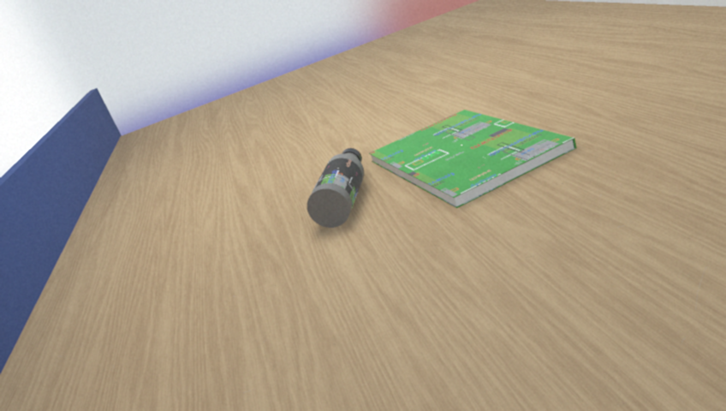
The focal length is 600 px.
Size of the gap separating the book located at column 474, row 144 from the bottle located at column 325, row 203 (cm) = 2.2 cm
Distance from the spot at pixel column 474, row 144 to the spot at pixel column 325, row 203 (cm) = 21.2 cm
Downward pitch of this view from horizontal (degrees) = 23 deg
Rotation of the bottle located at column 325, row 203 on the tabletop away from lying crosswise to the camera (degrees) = 80 deg
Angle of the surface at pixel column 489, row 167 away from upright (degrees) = 90 deg
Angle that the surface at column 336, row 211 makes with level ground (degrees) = 90 deg
